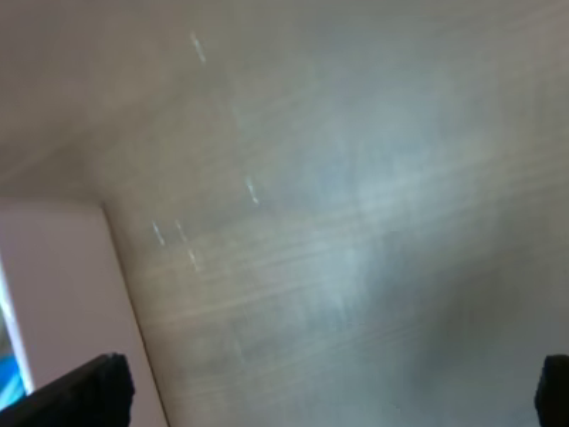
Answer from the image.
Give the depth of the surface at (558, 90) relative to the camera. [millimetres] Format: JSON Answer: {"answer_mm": 268}
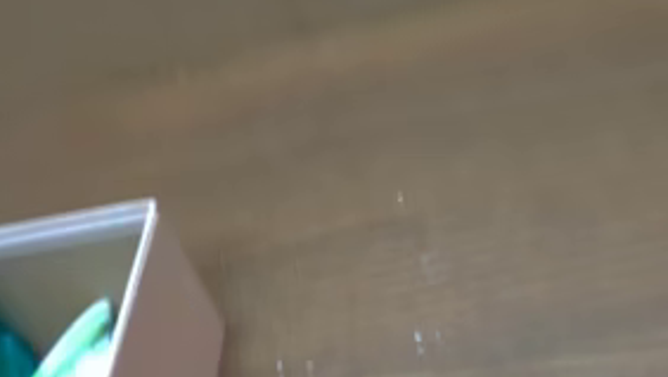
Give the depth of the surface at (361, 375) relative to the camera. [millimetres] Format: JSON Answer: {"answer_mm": 399}
